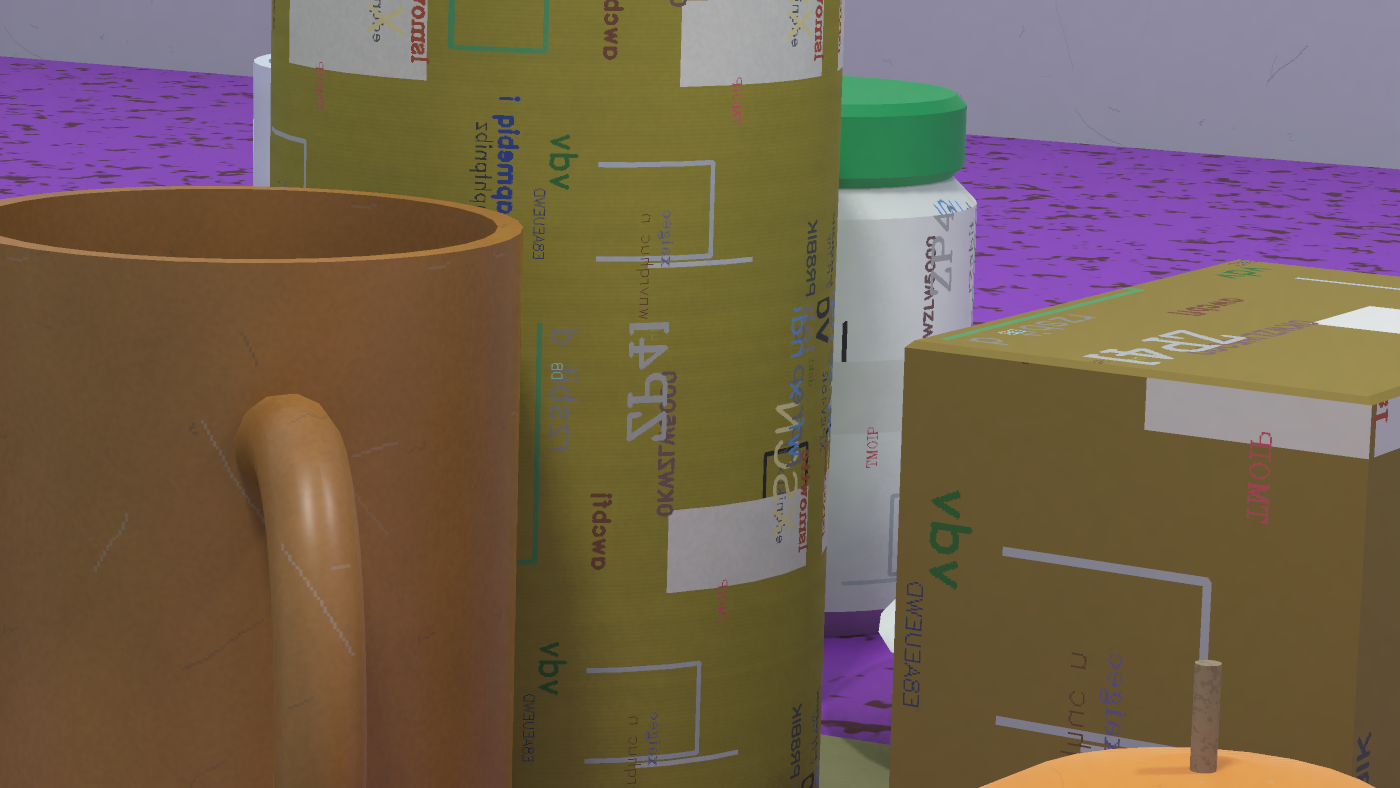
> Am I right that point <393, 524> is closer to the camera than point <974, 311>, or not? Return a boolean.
True
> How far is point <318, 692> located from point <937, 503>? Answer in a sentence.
It's about 0.084 meters.
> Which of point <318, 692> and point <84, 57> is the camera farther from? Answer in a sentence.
Point <84, 57> is deeper.
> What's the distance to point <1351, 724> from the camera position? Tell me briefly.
Somewhere near 0.461 meters.
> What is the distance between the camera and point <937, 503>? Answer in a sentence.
Its depth is about 0.485 meters.
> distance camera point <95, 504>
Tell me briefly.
Roughly 0.472 meters.
